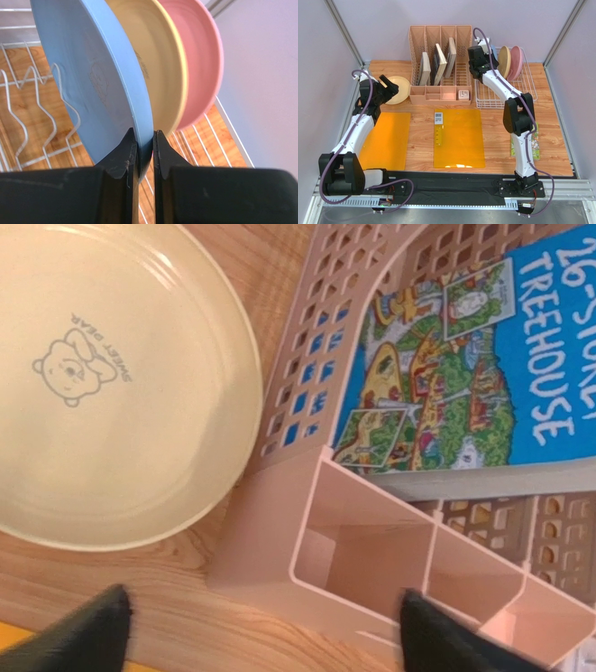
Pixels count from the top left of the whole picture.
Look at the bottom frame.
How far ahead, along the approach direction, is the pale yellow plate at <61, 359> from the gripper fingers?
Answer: 18.5 centimeters
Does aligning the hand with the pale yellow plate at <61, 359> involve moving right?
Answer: No
